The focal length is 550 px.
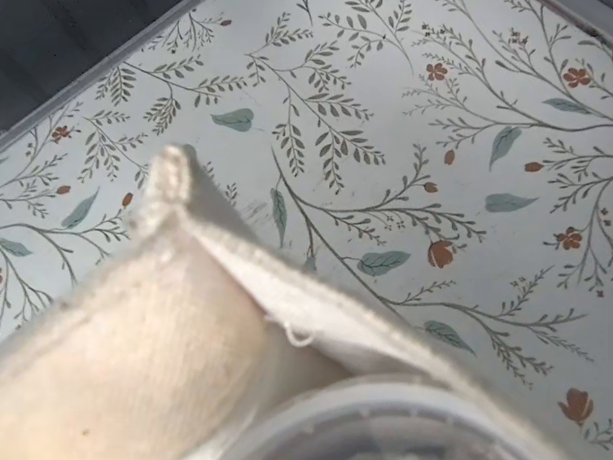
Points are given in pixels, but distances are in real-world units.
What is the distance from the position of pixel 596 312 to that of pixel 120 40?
0.44 m

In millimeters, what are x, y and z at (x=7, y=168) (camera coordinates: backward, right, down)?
(-431, -205, -40)

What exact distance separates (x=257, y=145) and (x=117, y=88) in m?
0.13

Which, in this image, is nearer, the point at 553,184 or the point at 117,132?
the point at 553,184

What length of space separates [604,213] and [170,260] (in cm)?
28.0

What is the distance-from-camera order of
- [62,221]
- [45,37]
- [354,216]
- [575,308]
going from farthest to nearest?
1. [45,37]
2. [62,221]
3. [354,216]
4. [575,308]

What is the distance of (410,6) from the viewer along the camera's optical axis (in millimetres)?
396

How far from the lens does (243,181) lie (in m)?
0.37

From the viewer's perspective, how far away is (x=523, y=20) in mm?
363

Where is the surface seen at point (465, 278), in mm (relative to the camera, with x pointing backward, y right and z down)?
(-297, 90, 26)

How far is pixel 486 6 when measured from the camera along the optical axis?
1.238ft

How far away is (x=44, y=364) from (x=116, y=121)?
36.5 cm

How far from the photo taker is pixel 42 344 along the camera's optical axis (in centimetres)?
8.2

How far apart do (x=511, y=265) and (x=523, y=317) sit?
0.095 ft

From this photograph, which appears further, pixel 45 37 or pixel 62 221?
pixel 45 37

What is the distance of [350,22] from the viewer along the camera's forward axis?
0.41 metres

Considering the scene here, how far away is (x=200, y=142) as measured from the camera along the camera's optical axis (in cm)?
39.3

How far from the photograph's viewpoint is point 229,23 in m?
0.44

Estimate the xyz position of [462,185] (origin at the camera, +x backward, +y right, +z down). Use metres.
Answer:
(-0.323, 0.096, -0.025)

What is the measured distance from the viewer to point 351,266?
0.32m

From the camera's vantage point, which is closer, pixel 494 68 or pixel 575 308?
pixel 575 308

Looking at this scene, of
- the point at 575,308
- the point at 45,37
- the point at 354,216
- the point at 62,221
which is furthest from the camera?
the point at 45,37

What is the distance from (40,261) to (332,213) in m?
0.19
